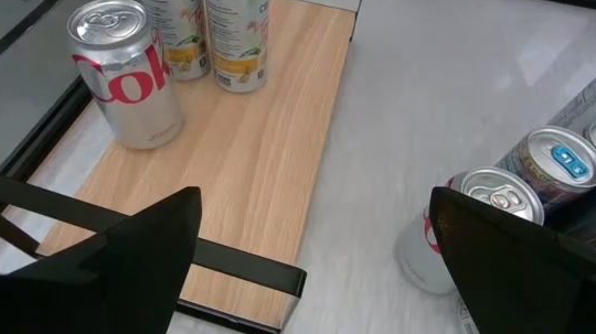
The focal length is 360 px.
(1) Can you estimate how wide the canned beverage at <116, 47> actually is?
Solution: The estimated width of the canned beverage at <116, 47> is 6.0 cm.
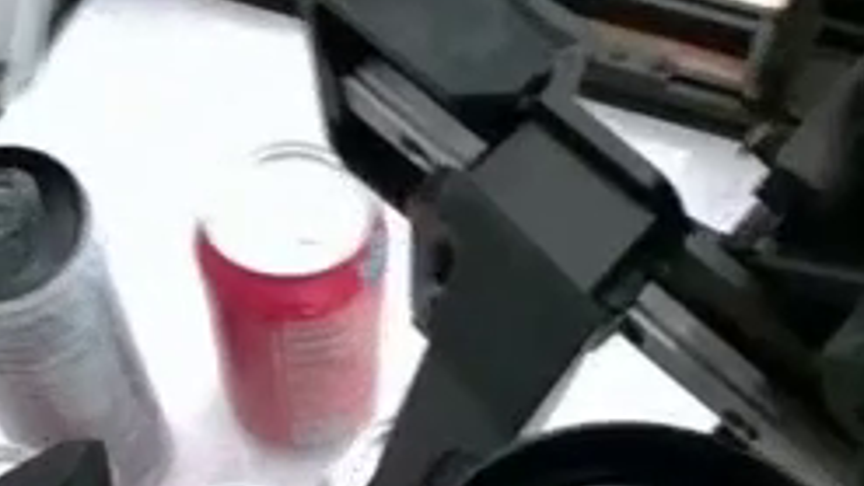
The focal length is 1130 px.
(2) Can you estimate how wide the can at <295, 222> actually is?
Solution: The estimated width of the can at <295, 222> is 5.4 cm.
